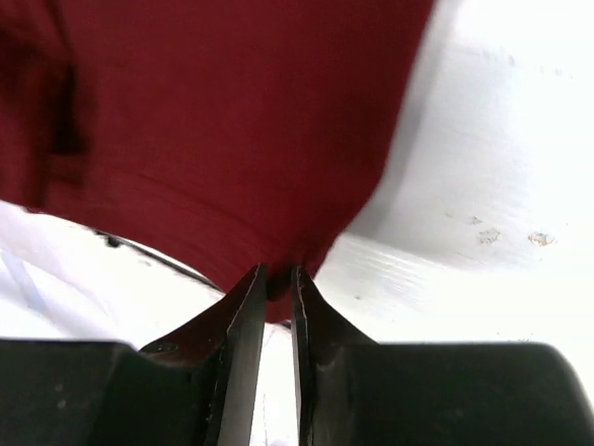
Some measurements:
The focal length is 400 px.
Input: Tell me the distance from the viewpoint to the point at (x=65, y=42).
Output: 6.3 inches.
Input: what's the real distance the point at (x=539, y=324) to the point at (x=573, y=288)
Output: 0.9 inches.
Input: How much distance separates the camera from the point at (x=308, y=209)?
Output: 5.8 inches.
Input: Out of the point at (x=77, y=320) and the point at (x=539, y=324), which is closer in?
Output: The point at (x=539, y=324).
